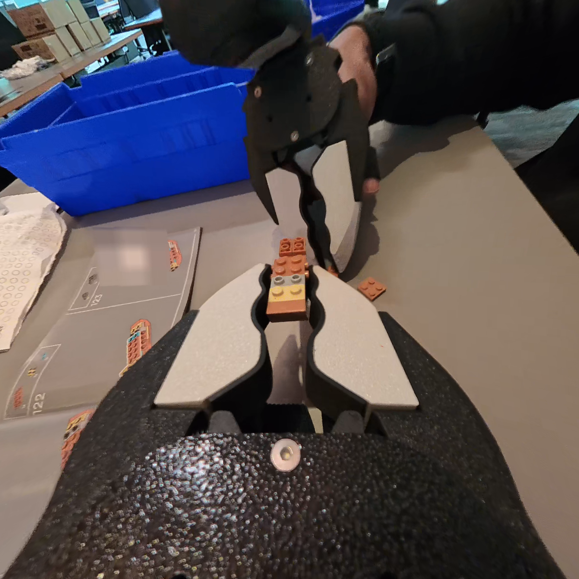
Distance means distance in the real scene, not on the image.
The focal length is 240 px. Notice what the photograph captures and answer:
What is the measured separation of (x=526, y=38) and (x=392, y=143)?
14.4 centimetres

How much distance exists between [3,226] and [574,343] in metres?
0.558

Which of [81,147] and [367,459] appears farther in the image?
[81,147]

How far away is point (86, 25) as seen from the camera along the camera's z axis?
6.564ft

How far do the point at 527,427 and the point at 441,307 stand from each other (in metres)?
0.080

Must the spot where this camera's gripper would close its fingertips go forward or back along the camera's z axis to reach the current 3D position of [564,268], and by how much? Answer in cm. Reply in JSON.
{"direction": "forward", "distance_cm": 3.9}

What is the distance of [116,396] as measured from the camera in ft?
0.207

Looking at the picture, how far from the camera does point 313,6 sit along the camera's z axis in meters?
0.690

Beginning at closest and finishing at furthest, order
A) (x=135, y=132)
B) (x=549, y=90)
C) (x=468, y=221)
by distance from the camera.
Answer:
(x=468, y=221)
(x=135, y=132)
(x=549, y=90)

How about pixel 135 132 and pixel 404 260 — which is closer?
pixel 404 260

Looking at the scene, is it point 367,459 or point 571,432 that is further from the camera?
point 571,432

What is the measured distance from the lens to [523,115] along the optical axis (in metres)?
1.787

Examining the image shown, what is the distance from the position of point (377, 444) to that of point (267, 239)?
221 mm

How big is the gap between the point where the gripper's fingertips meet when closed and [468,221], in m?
0.189

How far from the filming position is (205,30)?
0.100 metres

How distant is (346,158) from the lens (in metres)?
0.165

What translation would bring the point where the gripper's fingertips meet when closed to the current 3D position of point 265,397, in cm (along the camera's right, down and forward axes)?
(-0.7, 4.6, -6.4)

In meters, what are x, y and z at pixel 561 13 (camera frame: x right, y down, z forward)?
(0.263, -0.267, 0.235)

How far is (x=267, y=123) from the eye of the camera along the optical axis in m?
0.177

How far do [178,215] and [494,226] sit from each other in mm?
332

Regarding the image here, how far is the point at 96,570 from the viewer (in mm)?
36

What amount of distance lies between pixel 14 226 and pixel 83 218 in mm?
68

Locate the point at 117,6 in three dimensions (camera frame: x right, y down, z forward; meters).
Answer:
(-2.903, -4.762, 4.092)

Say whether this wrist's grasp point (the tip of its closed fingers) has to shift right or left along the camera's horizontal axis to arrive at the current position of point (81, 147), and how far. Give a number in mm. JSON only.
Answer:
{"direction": "left", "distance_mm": 222}

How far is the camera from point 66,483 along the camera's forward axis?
0.048 m

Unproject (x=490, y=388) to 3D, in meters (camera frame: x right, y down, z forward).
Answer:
(0.121, 0.060, 0.146)

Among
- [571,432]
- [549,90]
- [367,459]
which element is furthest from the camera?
[549,90]
